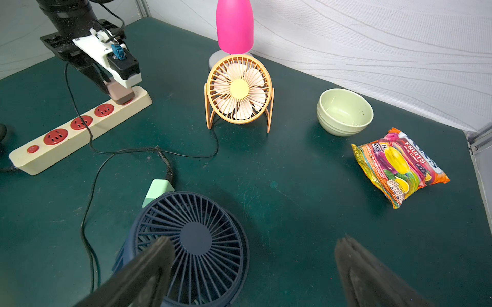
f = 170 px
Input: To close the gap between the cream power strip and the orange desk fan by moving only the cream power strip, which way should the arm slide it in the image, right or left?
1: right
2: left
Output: 1
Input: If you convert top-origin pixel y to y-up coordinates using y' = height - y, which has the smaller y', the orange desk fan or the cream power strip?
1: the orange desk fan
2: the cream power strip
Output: 2
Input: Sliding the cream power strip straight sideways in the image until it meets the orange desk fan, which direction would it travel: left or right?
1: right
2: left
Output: 1
